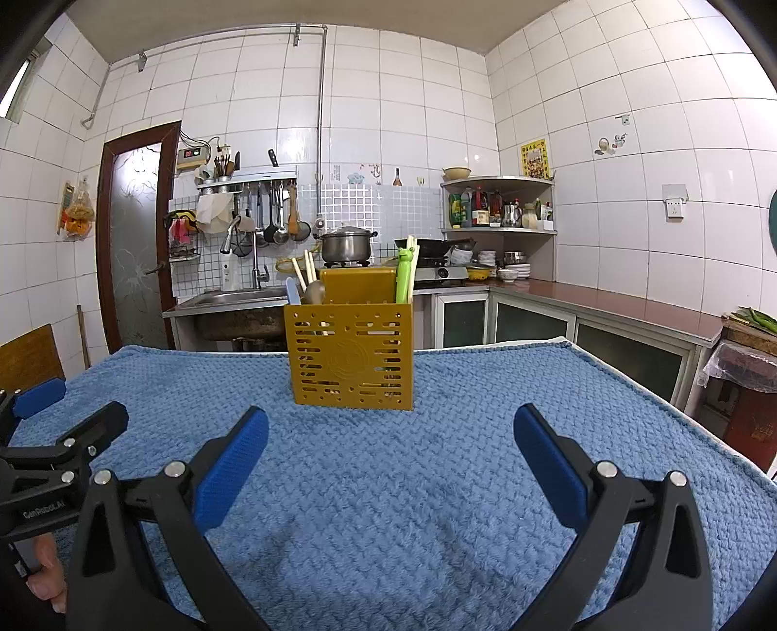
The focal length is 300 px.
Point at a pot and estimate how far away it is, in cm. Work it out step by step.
Location: (346, 244)
Edge pixels: (322, 245), (369, 243)
Size in the image = sqrt((369 - 322)^2 + (245 - 243)^2) = 47 px
True size: about 23.0 cm
Distance = focal length * true size / size in the image = 300 * 23.0 / 47 = 146.8 cm
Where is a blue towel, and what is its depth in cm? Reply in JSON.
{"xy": [419, 520], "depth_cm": 18.5}
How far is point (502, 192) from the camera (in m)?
1.804
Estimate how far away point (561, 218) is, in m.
1.533
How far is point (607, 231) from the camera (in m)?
1.229
